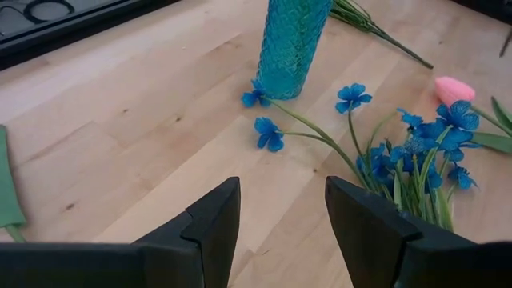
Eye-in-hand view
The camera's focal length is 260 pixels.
What's the depth of the broad leaf @ (498, 142) in this frame? Answer in centimeters. 28.3 cm
What is the current distance between the fingertips and the green flower stem @ (491, 119)? Answer in centimeters. 33.2 cm
Does the broad leaf @ (498, 142) appear on the right-hand side relative to the gripper? Write 1 for yes and 0 for no. 1
